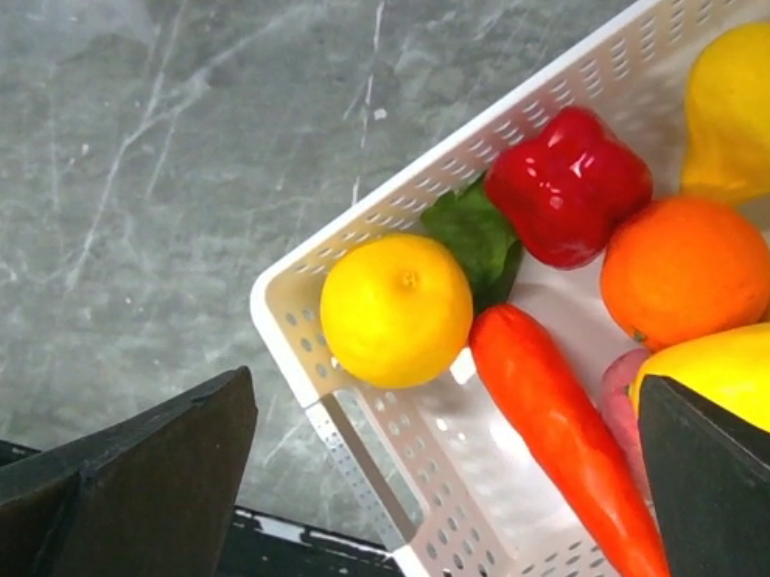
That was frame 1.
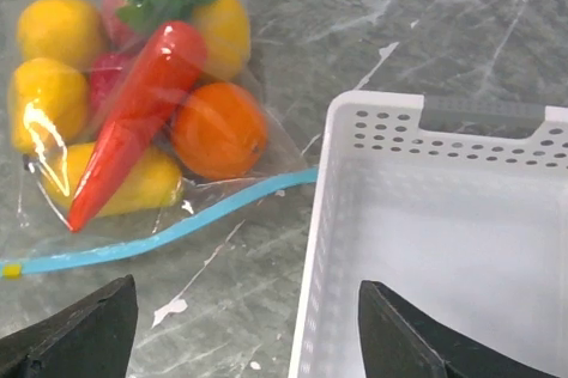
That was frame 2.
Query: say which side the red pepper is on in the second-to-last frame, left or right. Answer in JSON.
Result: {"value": "right"}
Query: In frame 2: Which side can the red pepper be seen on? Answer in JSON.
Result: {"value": "left"}
